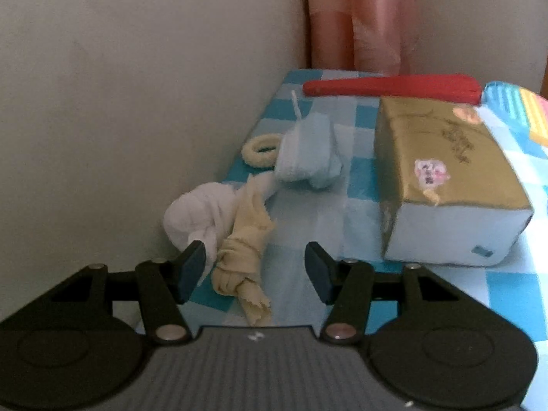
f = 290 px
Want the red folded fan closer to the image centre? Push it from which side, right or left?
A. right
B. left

A

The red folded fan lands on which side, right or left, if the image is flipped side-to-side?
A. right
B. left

B

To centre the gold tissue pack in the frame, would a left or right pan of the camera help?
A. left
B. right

B

